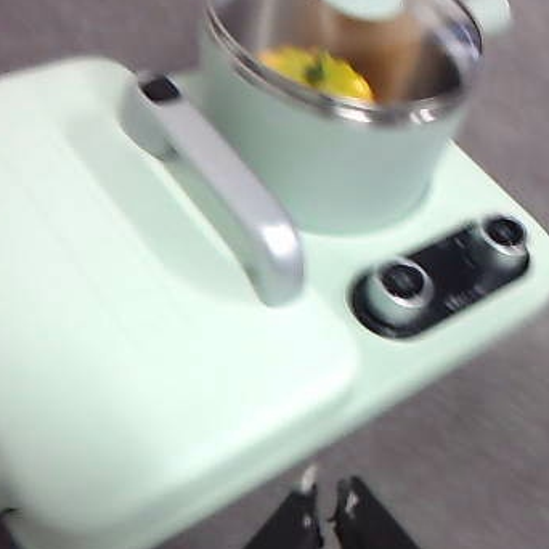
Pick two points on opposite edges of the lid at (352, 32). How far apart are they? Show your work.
Actual span ≈ 15.3 cm
Endpoints: (212, 32), (480, 32)
Span in the image = 480 - 212 = 268 px
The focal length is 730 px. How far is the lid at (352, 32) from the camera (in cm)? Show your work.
Distance from the camera = focal length · actual span / span in the image = 730 · 15.3 / 268 = 41.7 cm
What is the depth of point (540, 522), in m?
0.414
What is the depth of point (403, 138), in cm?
37.7
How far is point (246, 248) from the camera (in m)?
0.340
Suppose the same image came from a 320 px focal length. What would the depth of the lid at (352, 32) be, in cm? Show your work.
Distance from the camera = focal length · actual span / span in the image = 320 · 15.3 / 268 = 18.3 cm
